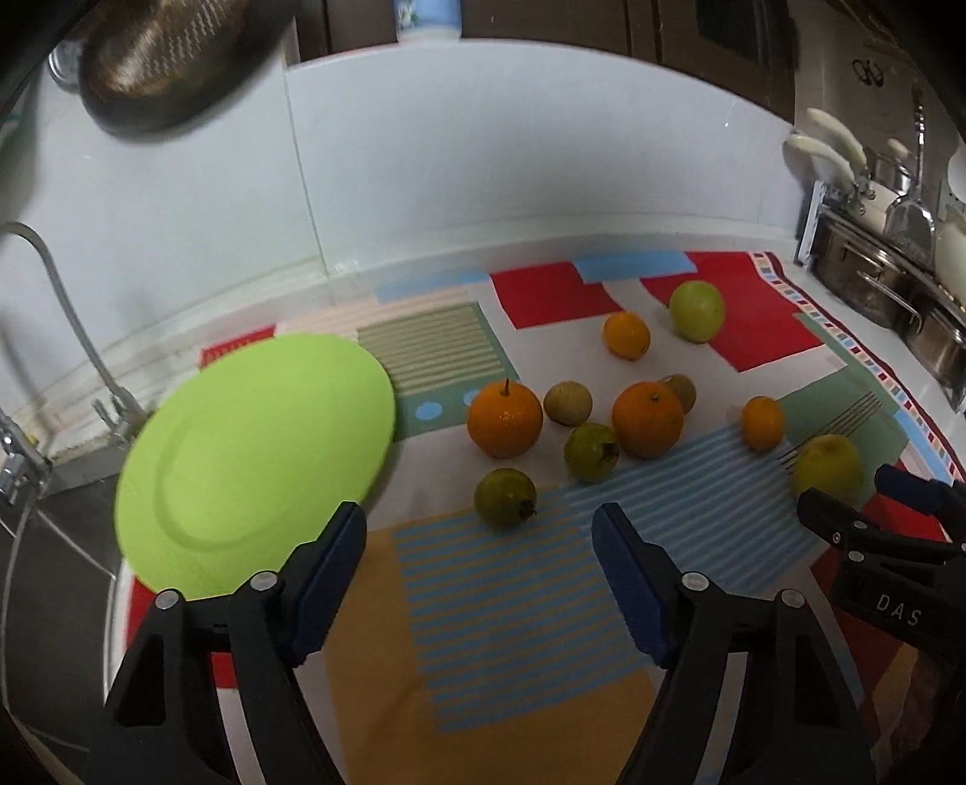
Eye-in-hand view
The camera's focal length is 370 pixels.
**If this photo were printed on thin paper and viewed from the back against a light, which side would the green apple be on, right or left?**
left

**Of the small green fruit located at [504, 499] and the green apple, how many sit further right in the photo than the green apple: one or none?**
none

